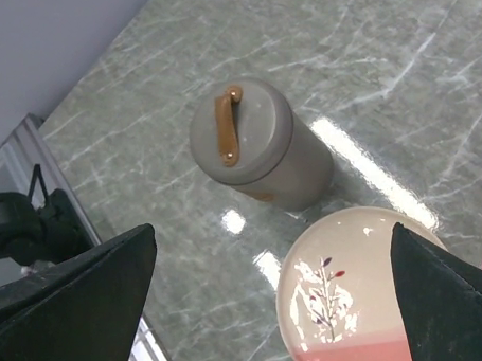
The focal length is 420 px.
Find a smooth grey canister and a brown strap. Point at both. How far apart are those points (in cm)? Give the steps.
Smooth grey canister: pixel (250, 142), depth ≈ 38.7 cm
Brown strap: pixel (229, 147), depth ≈ 38.8 cm
Difference in the image plane ≈ 2.0 cm
Depth difference = 38.8 − 38.7 = 0.1 cm
Total distance = √(difference in the image plane² + depth difference²) = √(2.0² + 0.1²) = 2.0 cm
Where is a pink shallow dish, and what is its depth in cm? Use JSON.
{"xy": [339, 320], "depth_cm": 46.6}
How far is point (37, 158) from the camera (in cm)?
75.0
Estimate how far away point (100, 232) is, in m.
0.650
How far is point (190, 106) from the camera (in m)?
0.643
